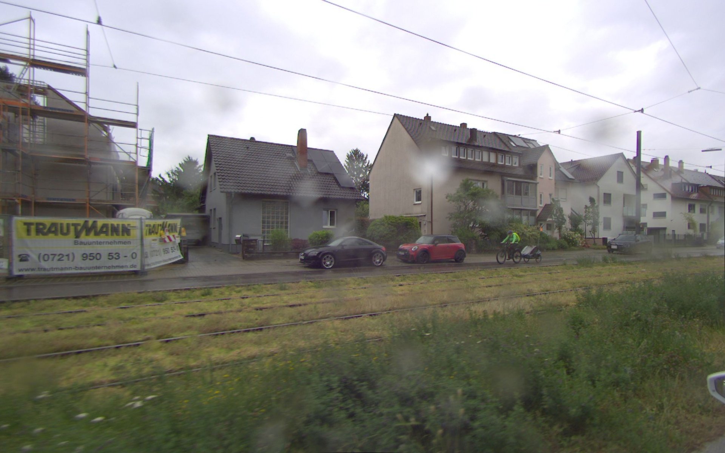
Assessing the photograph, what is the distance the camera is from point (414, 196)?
32370 millimetres

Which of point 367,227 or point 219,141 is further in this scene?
point 219,141

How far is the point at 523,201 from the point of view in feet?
118

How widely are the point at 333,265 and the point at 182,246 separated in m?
7.11

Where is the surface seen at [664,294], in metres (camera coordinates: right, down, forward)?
(5.15, 1.08, 6.40)

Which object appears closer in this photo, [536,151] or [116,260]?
[116,260]

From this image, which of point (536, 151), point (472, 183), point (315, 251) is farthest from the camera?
point (536, 151)

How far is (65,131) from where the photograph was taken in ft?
62.5

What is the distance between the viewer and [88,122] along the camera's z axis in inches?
765

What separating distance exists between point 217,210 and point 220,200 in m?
1.25

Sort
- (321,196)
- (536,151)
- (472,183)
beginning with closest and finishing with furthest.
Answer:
(321,196) < (472,183) < (536,151)

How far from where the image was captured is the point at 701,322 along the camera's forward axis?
553 cm

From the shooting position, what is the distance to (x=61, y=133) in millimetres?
18946

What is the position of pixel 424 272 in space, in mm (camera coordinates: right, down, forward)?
(2021, 1408, 12559)

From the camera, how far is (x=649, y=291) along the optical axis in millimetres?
6592

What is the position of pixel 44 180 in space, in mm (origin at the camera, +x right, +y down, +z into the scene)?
(-16038, -2347, 18601)

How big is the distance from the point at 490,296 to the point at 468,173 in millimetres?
26028

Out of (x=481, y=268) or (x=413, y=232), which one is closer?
(x=481, y=268)

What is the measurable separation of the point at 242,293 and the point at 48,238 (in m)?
7.91

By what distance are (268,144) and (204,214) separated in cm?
719

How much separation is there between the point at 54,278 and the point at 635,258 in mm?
25632

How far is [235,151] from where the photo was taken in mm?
25530

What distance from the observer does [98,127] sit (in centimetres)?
1972
